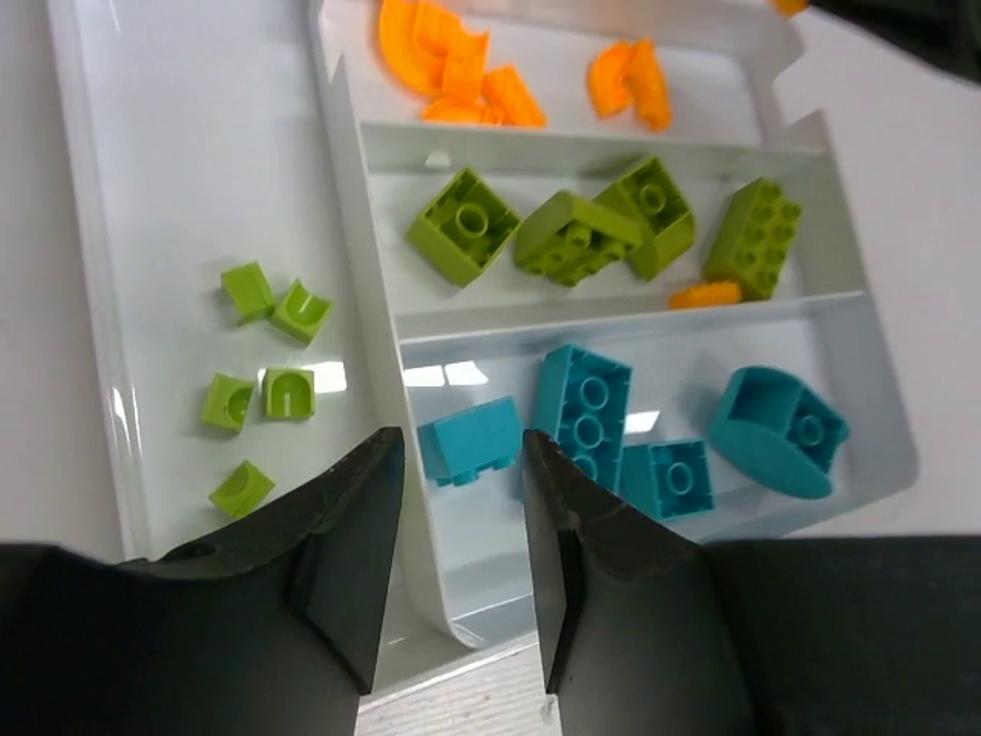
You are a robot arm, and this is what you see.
Q: How far must you still advance to be level with the white tray near (206, 164)?
A: 11.4 cm
Q: Determine the left-right offset of the white tray near (206, 164) from the fingertips.
A: 9.8 cm to the left
